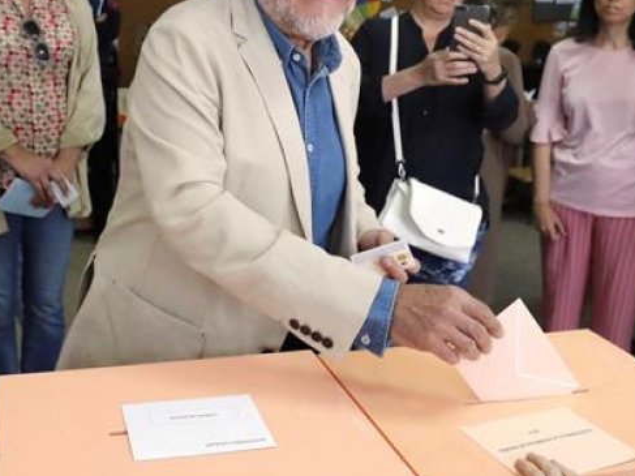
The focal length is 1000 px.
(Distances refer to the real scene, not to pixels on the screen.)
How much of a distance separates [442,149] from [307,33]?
1.43 m

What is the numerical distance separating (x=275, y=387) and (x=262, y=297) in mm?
127

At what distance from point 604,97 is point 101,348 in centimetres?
189

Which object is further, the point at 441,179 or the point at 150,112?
the point at 441,179

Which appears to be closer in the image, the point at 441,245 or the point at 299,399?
the point at 299,399

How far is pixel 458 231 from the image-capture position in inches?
69.6

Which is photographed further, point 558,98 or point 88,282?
point 558,98

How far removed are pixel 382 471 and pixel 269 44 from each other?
711 millimetres

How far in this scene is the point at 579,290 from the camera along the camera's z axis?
3148 mm

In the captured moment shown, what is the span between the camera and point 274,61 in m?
1.55

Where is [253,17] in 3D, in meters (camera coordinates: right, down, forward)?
(-0.10, -0.35, 1.56)

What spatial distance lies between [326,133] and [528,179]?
425 centimetres

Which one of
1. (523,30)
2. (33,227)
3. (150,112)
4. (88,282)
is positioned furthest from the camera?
(523,30)

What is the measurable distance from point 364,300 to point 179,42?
0.48m

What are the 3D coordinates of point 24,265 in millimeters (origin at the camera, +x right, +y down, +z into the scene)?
(-856, 80, 2903)

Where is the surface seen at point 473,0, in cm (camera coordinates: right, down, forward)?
(58, -89, 375)

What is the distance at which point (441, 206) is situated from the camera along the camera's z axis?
5.95ft

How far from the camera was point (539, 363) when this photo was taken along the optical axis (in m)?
1.44

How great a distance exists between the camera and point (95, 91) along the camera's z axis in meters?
2.89

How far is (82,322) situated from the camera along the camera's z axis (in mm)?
1673

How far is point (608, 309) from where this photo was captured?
3105 mm

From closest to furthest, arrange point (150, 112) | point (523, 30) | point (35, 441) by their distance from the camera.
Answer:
1. point (35, 441)
2. point (150, 112)
3. point (523, 30)

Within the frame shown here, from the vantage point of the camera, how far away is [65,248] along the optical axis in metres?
2.90
